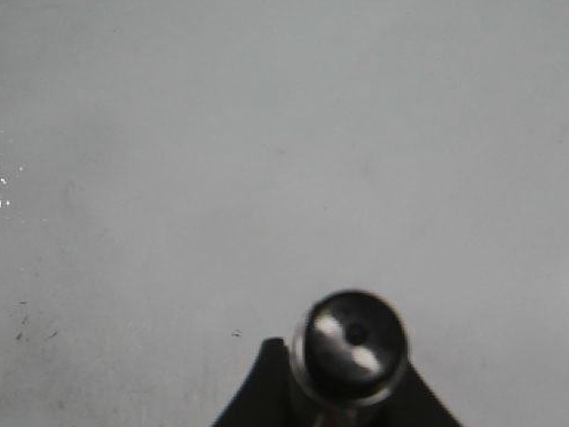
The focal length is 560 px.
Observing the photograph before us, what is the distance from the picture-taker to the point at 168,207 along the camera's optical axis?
0.354 metres

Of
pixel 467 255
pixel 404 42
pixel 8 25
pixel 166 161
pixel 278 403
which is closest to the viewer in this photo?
pixel 278 403

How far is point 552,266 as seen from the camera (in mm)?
245

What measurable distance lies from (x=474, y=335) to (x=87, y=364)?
0.683 ft

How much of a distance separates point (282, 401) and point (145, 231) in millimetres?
278

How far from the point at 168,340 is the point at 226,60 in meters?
0.206

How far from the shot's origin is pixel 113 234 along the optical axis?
36.1 centimetres

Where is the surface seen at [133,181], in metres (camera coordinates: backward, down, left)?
(-0.379, -0.021, 0.100)

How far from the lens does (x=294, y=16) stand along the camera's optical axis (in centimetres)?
40.1

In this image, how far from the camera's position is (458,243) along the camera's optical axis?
267 mm

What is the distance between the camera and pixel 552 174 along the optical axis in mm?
266

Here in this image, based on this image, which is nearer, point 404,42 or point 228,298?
point 228,298

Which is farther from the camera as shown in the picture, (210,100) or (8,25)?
(8,25)

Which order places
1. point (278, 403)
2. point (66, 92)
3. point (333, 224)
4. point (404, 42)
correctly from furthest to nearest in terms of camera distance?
point (66, 92) → point (404, 42) → point (333, 224) → point (278, 403)

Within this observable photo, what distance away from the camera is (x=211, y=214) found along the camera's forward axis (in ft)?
1.110

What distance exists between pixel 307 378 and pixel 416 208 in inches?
8.66

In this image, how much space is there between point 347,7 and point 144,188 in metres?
0.182

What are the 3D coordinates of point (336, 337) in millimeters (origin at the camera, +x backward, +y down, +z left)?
(-76, 17, -7)

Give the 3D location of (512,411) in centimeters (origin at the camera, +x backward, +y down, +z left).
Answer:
(-22.3, 8.1, -9.3)

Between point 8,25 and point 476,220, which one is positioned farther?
point 8,25

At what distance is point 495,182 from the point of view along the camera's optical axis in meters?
0.275

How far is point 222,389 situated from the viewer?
0.280 metres

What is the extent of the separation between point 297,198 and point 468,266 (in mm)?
105
